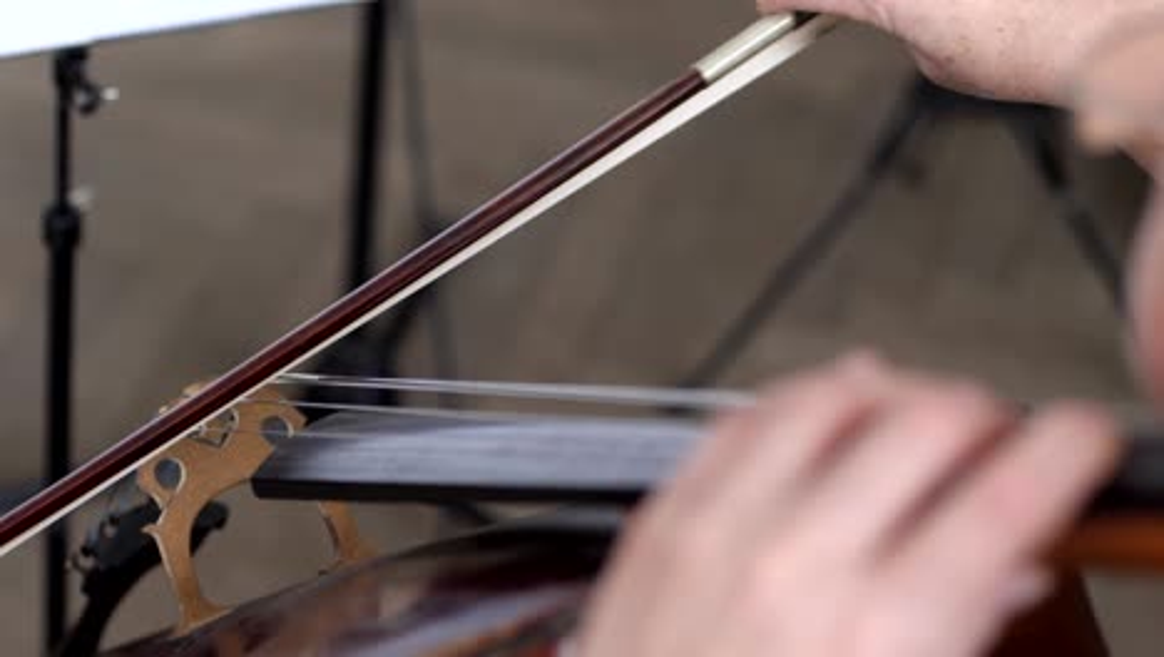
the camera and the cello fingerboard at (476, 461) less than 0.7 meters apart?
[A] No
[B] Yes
A
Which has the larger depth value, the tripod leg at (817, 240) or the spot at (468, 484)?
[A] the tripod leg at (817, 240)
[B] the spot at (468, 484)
A
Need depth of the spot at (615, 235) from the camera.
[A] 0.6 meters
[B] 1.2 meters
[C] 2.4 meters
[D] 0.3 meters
C
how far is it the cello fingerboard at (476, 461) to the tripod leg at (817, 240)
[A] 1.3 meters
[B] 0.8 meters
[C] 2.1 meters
A
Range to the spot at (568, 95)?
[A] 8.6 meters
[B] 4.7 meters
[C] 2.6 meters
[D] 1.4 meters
C
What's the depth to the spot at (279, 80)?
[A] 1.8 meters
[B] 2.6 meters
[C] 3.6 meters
B
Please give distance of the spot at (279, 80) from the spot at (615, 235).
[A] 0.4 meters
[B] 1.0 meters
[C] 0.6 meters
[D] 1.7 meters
A
